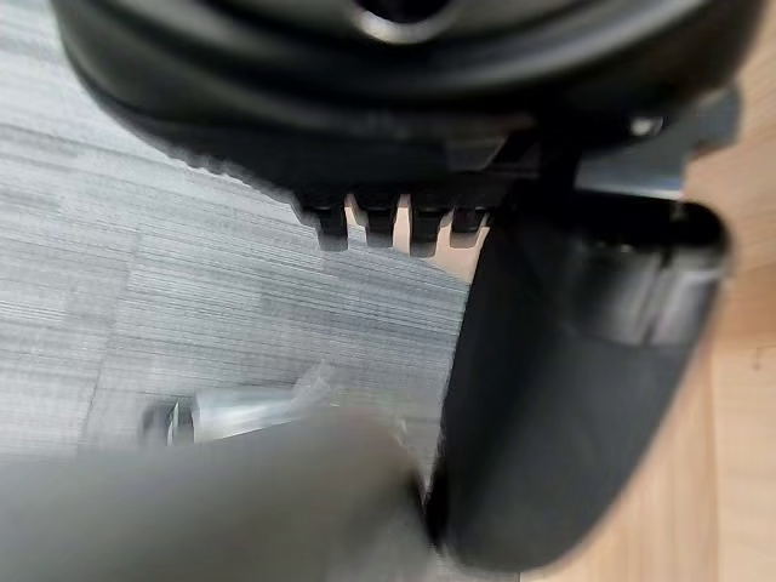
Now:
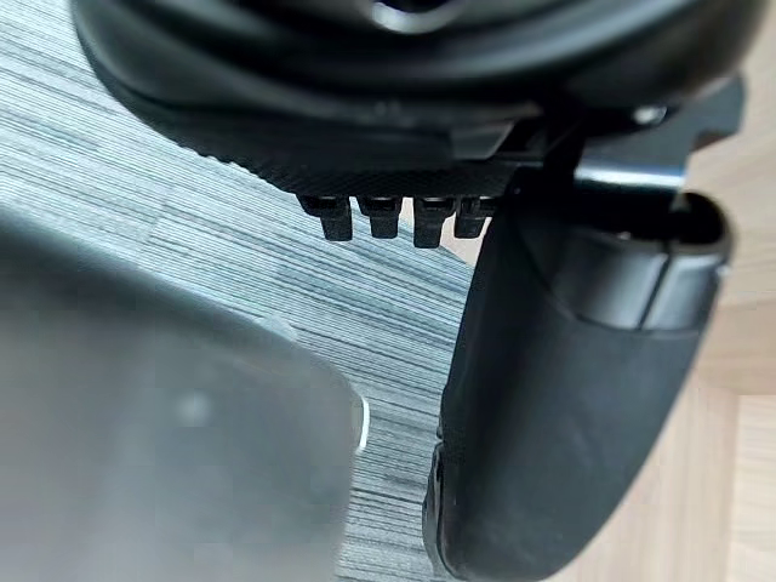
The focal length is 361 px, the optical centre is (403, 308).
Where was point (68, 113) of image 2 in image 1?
[21, 176]
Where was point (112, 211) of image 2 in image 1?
[82, 271]
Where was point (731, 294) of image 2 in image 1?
hidden
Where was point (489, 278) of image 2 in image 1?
on the gripper
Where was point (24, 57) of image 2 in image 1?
out of view
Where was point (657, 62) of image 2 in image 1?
on the gripper
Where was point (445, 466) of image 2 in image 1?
on the gripper
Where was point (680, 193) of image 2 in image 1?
on the gripper
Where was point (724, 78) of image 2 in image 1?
on the gripper
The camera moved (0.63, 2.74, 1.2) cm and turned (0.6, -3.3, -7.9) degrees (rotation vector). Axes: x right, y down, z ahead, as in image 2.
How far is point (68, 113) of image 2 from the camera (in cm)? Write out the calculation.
In image 1: (21, 176)
Lens distortion: small
With the camera's turn undone = (21, 176) rotated by (-0.6, 3.3, 7.9) degrees = (84, 141)
Parallax in y = 141 - 113 = 28 px
Pixels from centre = 141 - 308 = -167 px
Depth = (focal length × move down - pixels from centre × move ahead) / parallax = (361 × 2.74 - (-167) × 1.2) / 28 = (989.14 - (-200.4)) / 28 = 1189.54 / 28 = 42.5 cm
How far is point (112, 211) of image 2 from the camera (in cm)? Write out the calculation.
In image 1: (82, 271)
Lens distortion: small
With the camera's turn undone = (82, 271) rotated by (-0.6, 3.3, 7.9) degrees = (125, 236)
Parallax in y = 236 - 211 = 25 px
Pixels from centre = 236 - 308 = -72 px
Depth = (focal length × move down - pixels from centre × move ahead) / parallax = (361 × 2.74 - (-72) × 1.2) / 25 = (989.14 - (-86.4)) / 25 = 1075.54 / 25 = 43.0 cm
